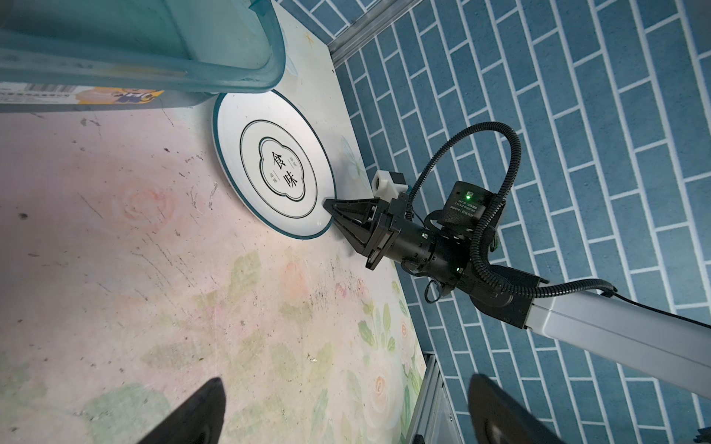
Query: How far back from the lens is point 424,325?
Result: 24.5 inches
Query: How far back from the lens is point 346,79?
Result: 24.8 inches
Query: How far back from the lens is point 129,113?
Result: 7.2 inches
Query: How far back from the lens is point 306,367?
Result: 10.4 inches
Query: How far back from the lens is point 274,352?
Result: 9.2 inches
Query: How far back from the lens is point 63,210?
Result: 5.5 inches
